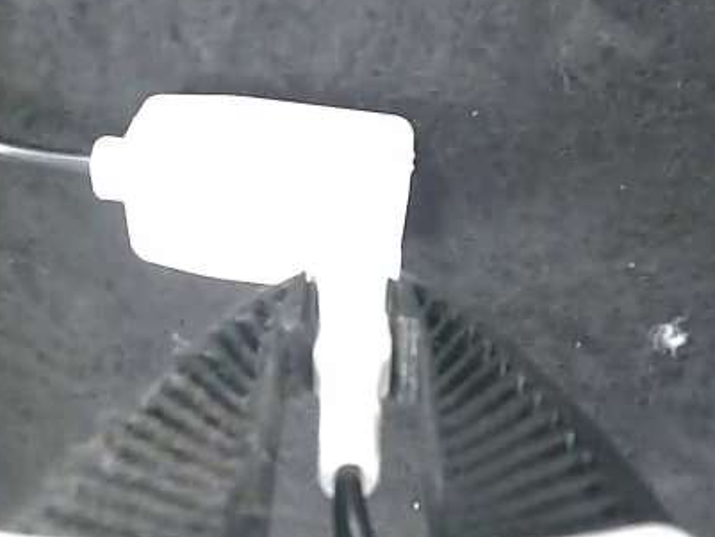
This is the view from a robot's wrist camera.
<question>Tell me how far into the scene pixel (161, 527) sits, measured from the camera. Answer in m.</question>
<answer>around 0.09 m</answer>
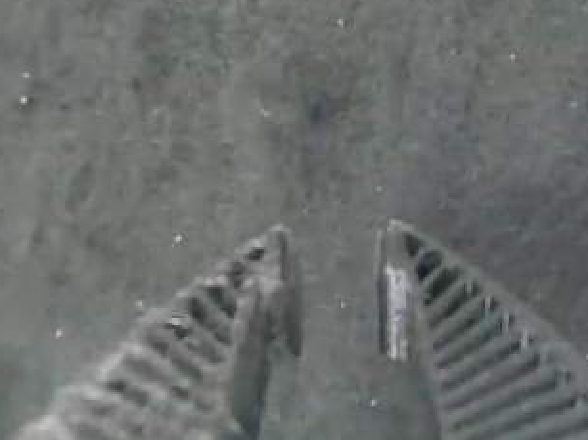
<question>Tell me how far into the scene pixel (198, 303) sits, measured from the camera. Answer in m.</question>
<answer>around 0.11 m</answer>
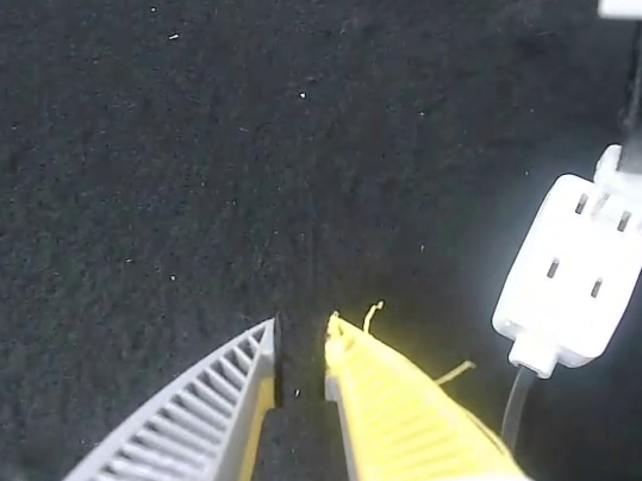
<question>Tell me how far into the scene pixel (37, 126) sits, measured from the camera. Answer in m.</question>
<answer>around 0.22 m</answer>
